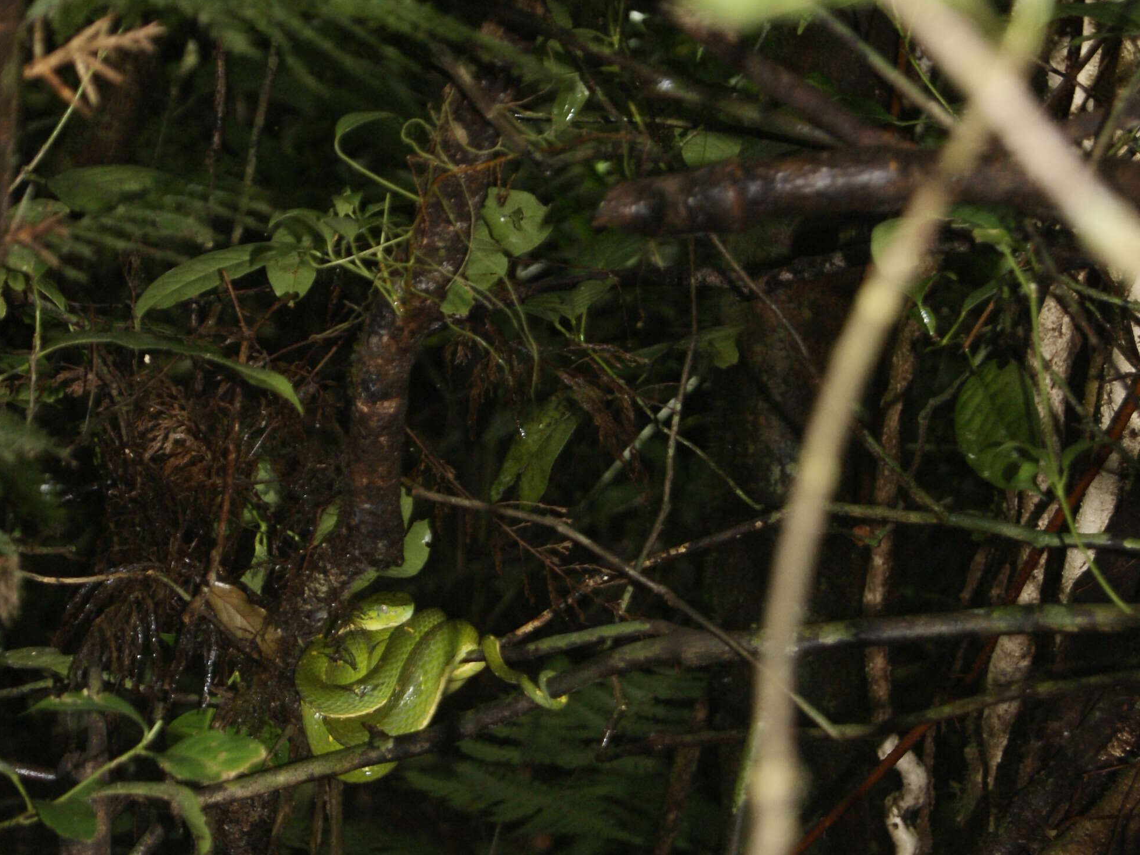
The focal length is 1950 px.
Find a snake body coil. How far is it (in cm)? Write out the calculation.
Location: (390, 674)
Edge pixels: (302, 706), (490, 638)
Apparent span = √((490 − 302)² + (706 − 638)²) = 200 px
Actual span ≈ 14.0 cm
Distance = focal length × actual span ÷ apparent span = 1950 × 14.0 ÷ 200 = 136.5 cm
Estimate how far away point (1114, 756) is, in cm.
127.1
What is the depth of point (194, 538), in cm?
124.3
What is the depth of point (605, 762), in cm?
188.0
